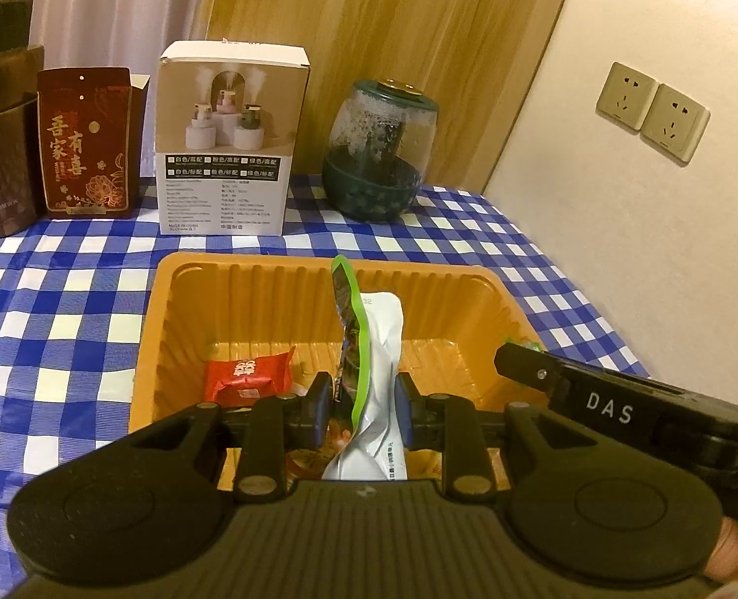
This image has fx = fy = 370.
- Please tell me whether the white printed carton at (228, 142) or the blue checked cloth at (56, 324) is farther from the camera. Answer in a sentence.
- Of the white printed carton at (228, 142) and the blue checked cloth at (56, 324), the one sitting further away is the white printed carton.
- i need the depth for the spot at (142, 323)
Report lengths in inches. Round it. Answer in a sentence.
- The spot at (142, 323) sits 10 in from the camera.
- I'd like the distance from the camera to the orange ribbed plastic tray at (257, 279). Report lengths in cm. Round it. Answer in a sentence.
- From where the picture was taken, the orange ribbed plastic tray at (257, 279) is about 24 cm away.
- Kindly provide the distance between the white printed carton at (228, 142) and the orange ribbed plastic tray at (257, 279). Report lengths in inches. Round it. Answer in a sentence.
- Measured point to point, the white printed carton at (228, 142) and the orange ribbed plastic tray at (257, 279) are 6 in apart.
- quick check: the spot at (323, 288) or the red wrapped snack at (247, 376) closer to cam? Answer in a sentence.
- In the depth comparison of the spot at (323, 288) and the red wrapped snack at (247, 376), the closer one is the red wrapped snack at (247, 376).
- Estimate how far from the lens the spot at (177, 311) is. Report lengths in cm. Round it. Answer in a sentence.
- The spot at (177, 311) lies at roughly 21 cm from the camera.
